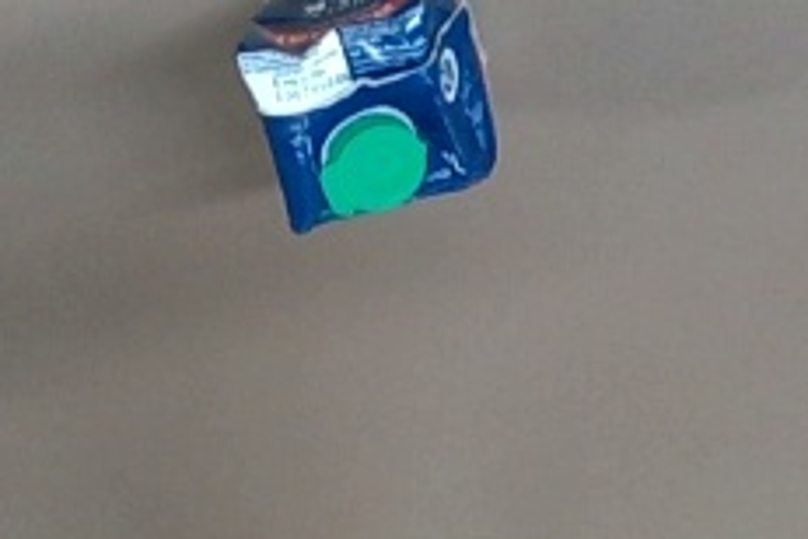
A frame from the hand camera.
Query: Set the gripper width for the green cap at column 376, row 155: how wide is it? Answer in a sentence.
Result: That'd be about 1.4 in.
Query: Estimate the true distance between the green cap at column 376, row 155 and the dark blue milk carton at column 358, row 57. Tell me briefly.
Result: Just about 1.2 in.
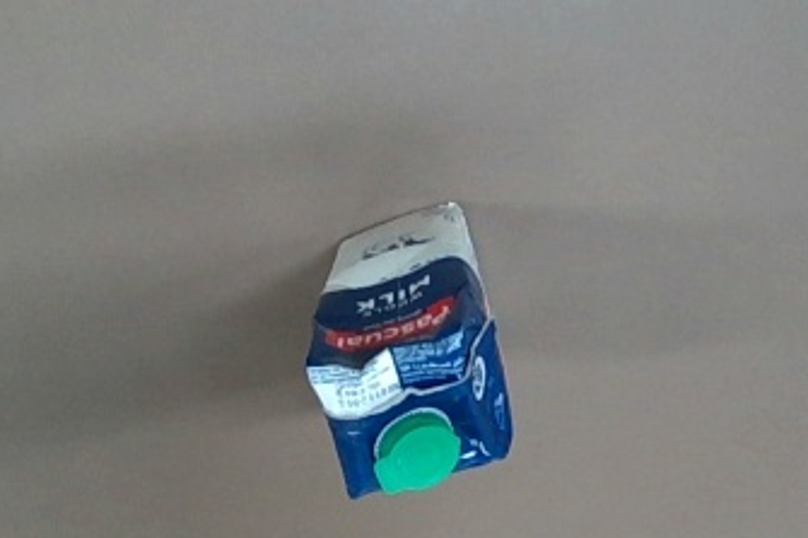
Query: Estimate the true distance between the dark blue milk carton at column 406, row 367 and the green cap at column 416, row 452. Tell me briefly.
Result: Just about 1.3 in.
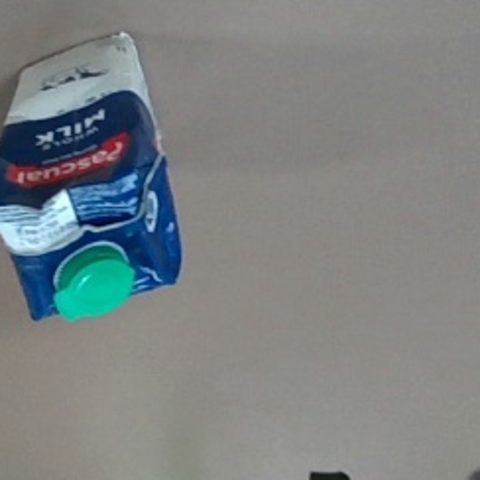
Query: Estimate the true distance between the dark blue milk carton at column 83, row 217 and the green cap at column 97, row 276. Tell me briefly.
Result: Just about 1.0 in.
